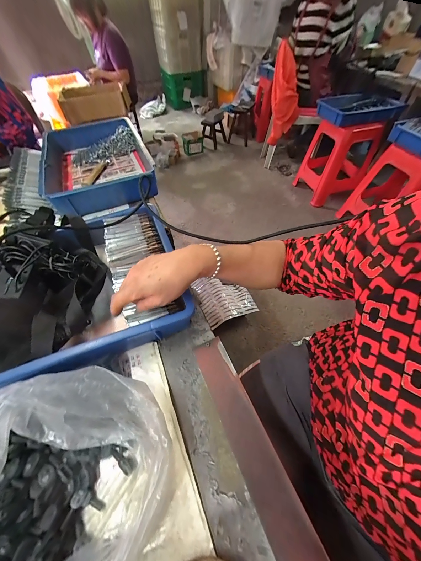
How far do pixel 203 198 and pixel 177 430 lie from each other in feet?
5.275

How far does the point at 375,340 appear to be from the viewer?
0.212 meters

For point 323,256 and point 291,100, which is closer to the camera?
point 323,256

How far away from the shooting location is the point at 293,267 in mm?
335

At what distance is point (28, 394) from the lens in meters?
0.208

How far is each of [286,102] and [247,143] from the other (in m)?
0.603

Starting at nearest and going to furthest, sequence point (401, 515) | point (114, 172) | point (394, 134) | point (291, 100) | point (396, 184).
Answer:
1. point (401, 515)
2. point (114, 172)
3. point (394, 134)
4. point (396, 184)
5. point (291, 100)

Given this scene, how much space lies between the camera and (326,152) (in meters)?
1.577

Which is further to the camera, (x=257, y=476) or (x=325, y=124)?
(x=325, y=124)

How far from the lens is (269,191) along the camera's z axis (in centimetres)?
166.4

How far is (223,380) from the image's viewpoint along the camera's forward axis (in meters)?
0.306

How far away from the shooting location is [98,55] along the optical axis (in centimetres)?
152.0

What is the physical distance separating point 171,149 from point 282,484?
2048 millimetres

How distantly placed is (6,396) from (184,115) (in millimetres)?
2886

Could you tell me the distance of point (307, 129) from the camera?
1.687 m

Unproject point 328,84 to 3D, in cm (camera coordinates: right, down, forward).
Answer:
(91.8, -152.3, 158.3)

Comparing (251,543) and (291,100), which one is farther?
(291,100)

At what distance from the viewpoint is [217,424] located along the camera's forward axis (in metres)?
0.276

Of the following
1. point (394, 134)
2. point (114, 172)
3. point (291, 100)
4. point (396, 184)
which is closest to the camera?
point (114, 172)

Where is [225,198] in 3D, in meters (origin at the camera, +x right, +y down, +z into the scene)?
(0.118, -0.641, 1.587)

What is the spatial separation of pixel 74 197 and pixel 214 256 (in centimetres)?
43.1

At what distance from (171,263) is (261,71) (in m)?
2.745

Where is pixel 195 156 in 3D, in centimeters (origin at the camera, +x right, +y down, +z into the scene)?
(-14.0, -117.7, 193.6)
